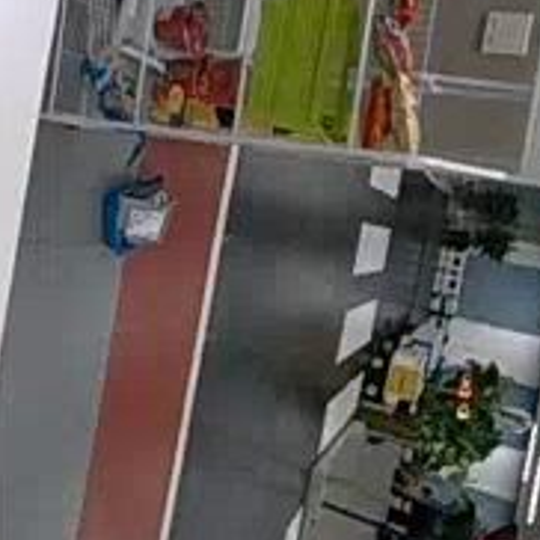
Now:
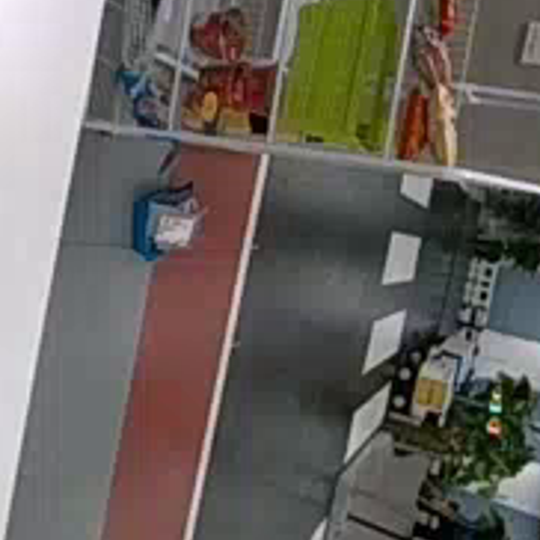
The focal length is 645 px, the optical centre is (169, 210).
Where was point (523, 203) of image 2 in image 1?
[490, 194]
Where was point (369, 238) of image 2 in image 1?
[339, 230]
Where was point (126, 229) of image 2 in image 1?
[96, 224]
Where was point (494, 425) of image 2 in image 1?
[463, 411]
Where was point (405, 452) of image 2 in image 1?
[378, 440]
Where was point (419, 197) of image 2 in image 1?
[388, 188]
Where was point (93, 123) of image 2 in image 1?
[60, 116]
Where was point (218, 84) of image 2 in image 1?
[183, 77]
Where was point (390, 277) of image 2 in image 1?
[360, 268]
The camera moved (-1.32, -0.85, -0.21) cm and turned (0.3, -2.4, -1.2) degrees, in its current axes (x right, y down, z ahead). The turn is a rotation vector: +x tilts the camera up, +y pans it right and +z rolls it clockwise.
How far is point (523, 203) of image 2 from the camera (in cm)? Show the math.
Same point in image 1: (490, 194)
Lens distortion: small
Without the rotation = (490, 194) rotated by (-0.3, 2.4, 1.2) degrees = (525, 204)
Parallax in x = 525 − 523 = 2 px, too small to triangulate
Depth ≈ 1263.1 cm
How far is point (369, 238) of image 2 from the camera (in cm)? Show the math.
Same point in image 1: (339, 230)
Lens distortion: small
Without the rotation = (339, 230) rotated by (-0.3, 2.4, 1.2) degrees = (368, 238)
Parallax in x = 368 − 369 = -1 px, too small to triangulate
Depth ≈ 552.5 cm
